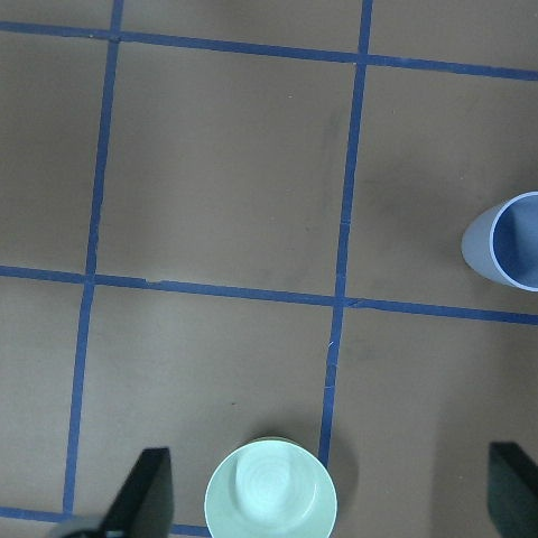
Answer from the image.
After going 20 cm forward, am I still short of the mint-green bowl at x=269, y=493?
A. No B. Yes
B
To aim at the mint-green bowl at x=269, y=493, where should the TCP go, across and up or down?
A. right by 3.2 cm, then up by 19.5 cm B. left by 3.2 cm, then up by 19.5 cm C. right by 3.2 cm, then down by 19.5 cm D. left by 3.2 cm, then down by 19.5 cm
D
